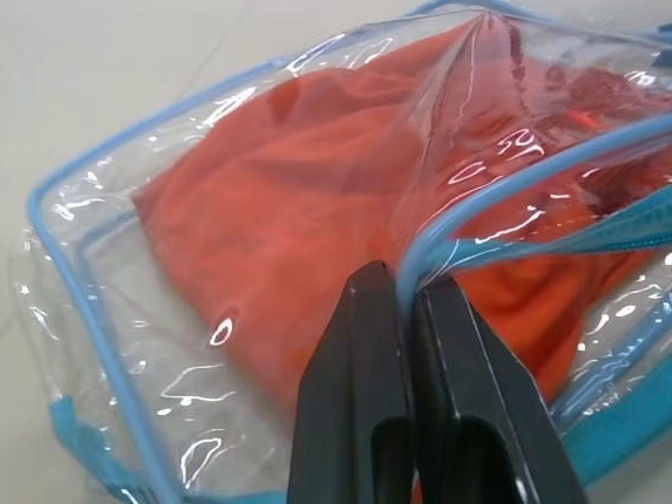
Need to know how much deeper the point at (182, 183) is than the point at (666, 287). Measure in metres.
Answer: 0.046
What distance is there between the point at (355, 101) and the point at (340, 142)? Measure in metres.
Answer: 0.025
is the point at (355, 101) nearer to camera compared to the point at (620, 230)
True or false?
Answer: False.
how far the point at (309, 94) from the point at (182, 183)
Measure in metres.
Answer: 0.066
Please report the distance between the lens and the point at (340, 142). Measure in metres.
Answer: 0.177
